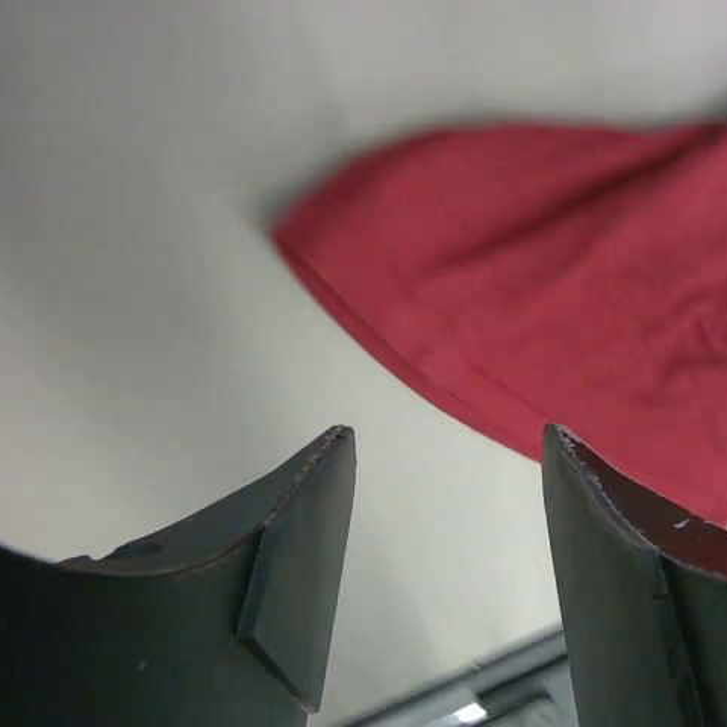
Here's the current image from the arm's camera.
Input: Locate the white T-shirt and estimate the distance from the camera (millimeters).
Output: This photo doesn't show any white T-shirt.
